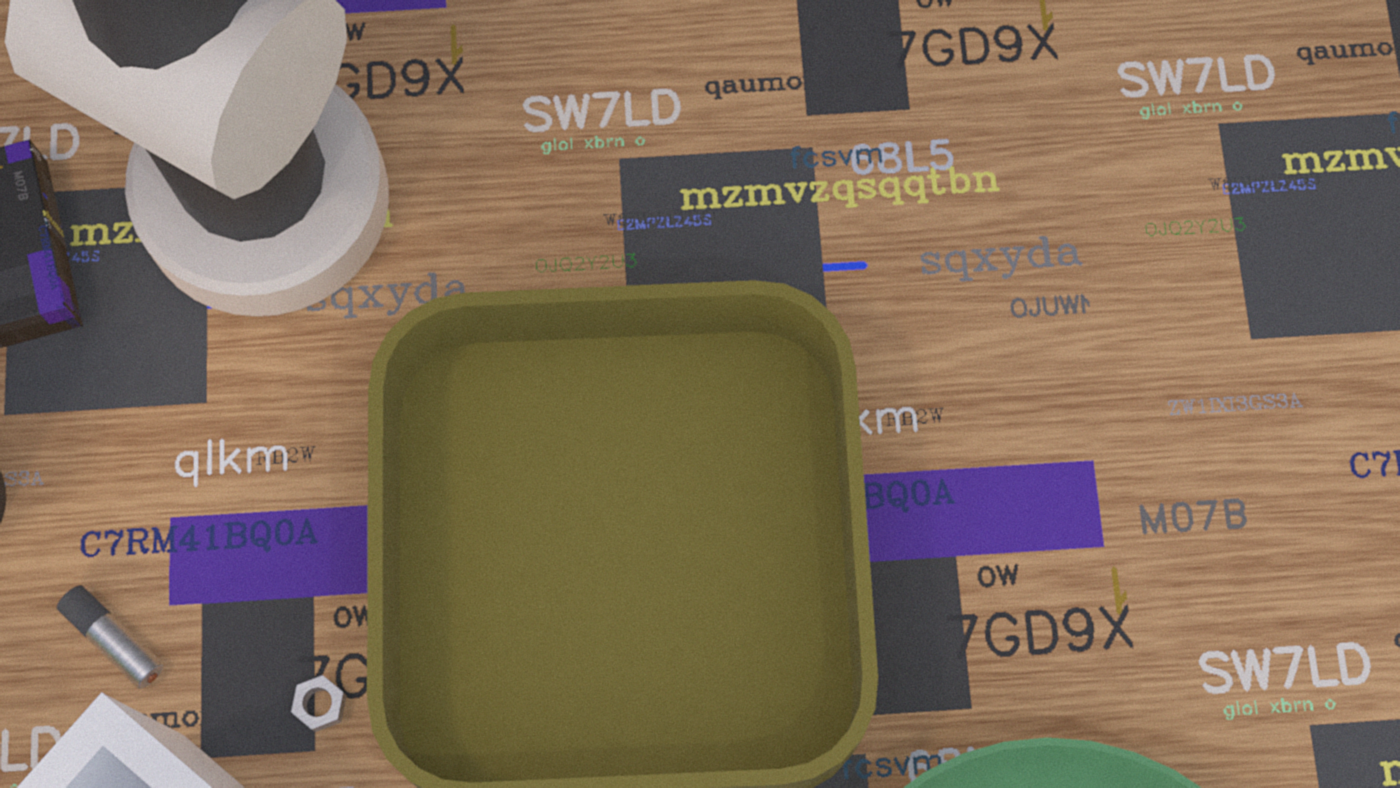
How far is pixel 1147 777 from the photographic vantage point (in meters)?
0.789

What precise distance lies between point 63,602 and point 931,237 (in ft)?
1.330

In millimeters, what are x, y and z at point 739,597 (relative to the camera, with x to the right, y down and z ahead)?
(17, 86, 846)

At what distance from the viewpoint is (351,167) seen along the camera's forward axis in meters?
0.868

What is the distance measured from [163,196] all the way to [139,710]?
0.219 m

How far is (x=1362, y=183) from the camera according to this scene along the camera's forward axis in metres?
0.904

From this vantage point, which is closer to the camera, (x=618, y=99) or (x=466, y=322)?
(x=466, y=322)

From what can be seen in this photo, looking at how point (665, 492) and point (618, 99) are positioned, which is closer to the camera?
point (665, 492)

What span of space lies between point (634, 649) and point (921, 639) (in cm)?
12.1

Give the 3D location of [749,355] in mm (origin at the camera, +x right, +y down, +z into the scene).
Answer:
(22, -17, 877)

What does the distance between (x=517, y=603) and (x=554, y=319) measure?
0.121m

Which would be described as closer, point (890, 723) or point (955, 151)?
point (890, 723)

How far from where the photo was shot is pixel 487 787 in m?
0.774

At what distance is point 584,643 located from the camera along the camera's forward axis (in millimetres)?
840

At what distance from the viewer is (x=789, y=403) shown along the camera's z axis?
870mm

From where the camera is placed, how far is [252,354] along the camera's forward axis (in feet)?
2.886

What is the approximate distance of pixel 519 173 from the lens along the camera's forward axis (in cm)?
90.5
